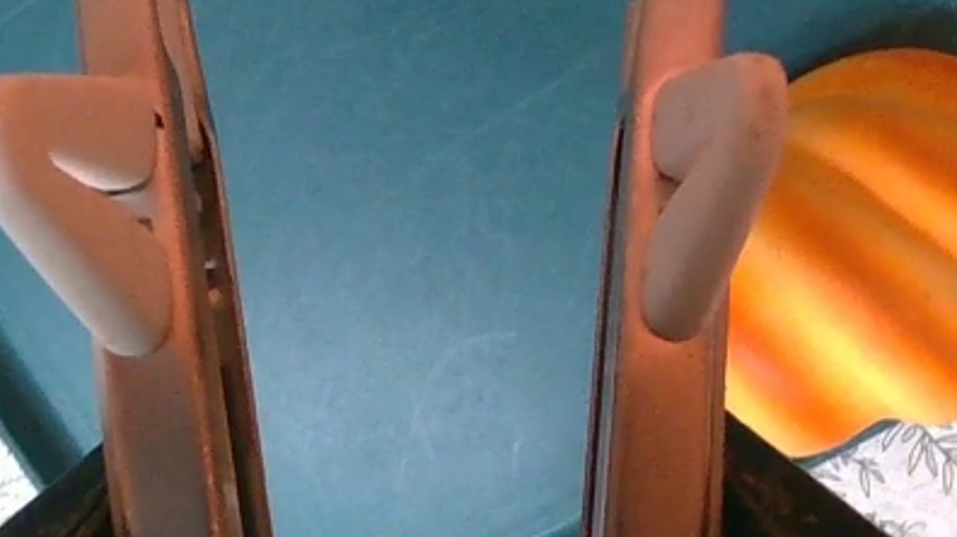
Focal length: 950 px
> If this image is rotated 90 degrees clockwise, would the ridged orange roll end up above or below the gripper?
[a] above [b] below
[b]
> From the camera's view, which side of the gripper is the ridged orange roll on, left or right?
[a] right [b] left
[a]
